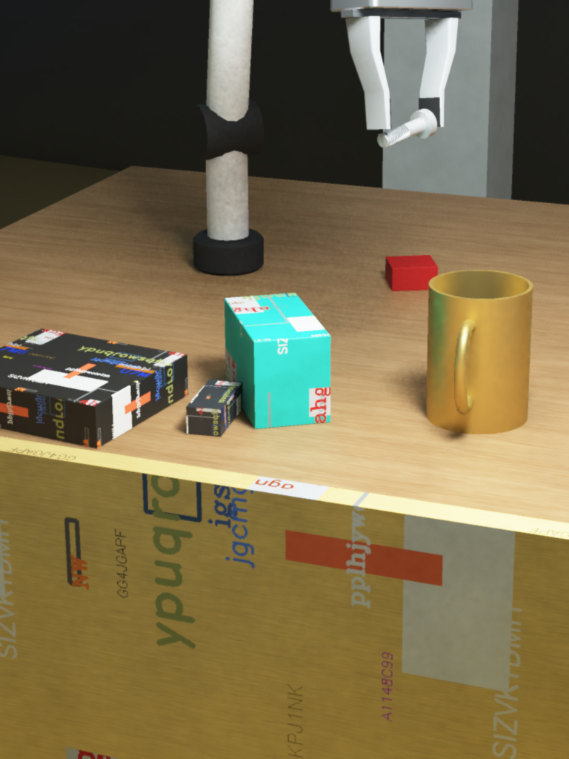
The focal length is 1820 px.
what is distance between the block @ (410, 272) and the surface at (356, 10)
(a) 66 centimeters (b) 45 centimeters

(b)

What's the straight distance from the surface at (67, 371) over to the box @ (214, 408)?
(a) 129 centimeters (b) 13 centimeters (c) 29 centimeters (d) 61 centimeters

(b)

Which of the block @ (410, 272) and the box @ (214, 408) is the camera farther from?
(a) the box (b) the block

(b)

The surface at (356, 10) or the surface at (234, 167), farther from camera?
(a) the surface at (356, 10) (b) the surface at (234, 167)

(b)

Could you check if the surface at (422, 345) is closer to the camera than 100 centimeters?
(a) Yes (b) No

(b)

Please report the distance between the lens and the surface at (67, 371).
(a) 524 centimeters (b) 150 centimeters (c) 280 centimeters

(b)

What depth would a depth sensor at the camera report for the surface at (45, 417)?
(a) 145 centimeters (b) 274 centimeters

(a)

